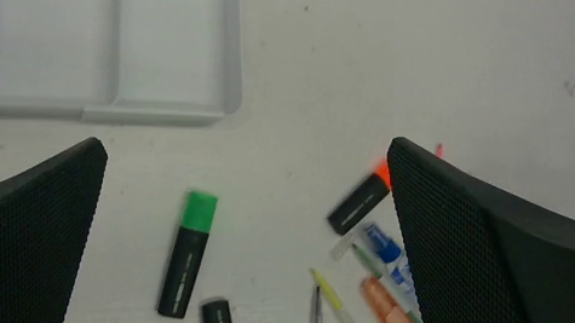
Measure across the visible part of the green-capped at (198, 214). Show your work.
Physical span ≈ 3.2 cm
Opposite edges: (194, 229), (205, 193)
Span in pixels = √((205 - 194)² + (229 - 193)²) = 38 px
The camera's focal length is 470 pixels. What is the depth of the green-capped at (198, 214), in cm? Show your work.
Depth = focal length · physical span / span in pixels = 470 · 3.2 / 38 = 39.6 cm
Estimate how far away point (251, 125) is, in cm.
46.6
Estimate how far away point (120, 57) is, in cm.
41.8
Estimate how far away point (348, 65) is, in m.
0.528
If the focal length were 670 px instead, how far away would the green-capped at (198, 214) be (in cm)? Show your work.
Depth = focal length · physical span / span in pixels = 670 · 3.2 / 38 = 56.4 cm
